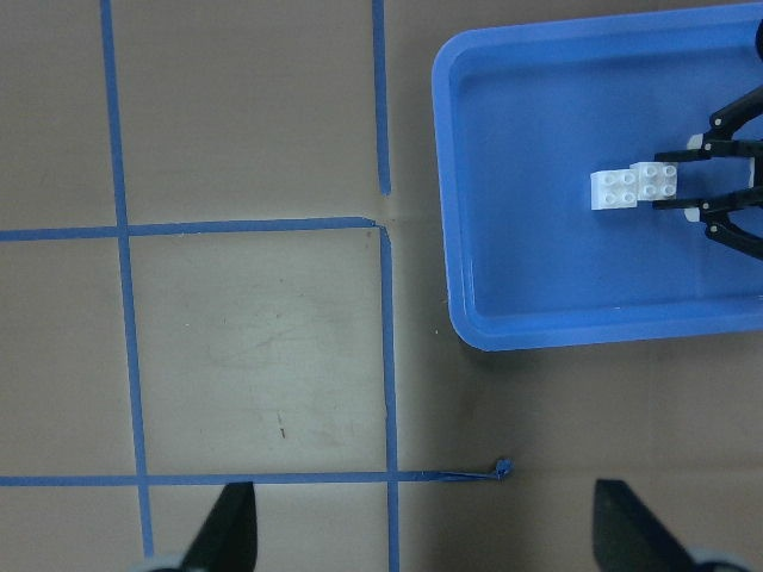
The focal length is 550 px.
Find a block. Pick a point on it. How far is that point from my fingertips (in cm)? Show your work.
Where the fingertips would meet: at (427, 486), depth ≈ 16.0 cm
Block: at (613, 187), depth ≈ 46.4 cm
Ahead = object depth - fingertip depth = 46.4 - 16.0 = 30.4 cm
Right of the fingertips ≈ 18.0 cm
Down from the fingertips ≈ -14.2 cm
Total distance = √(ahead² + right² + down²) = √(30.4² + 18.0² + (-14.2)²) = 38.1 cm
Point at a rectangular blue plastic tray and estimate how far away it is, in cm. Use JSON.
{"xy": [544, 106], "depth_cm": 47.8}
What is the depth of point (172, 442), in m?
0.527
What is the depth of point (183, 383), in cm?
52.0
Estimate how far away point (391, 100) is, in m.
0.485
